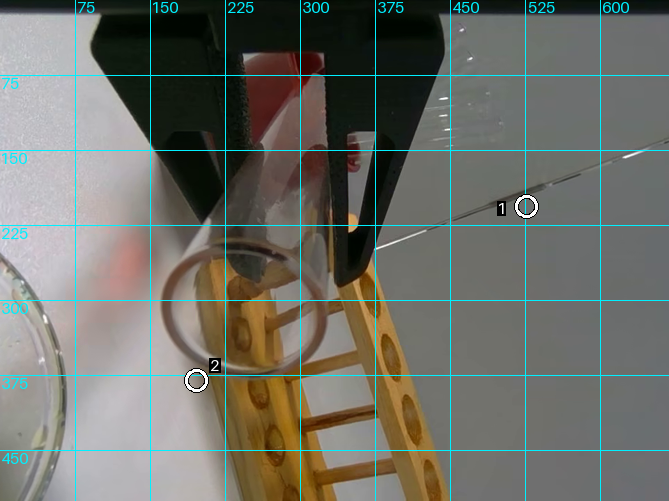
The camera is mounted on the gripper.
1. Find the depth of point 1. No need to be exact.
379 millimetres
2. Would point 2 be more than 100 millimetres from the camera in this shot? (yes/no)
yes
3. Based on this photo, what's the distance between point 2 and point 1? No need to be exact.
299 millimetres
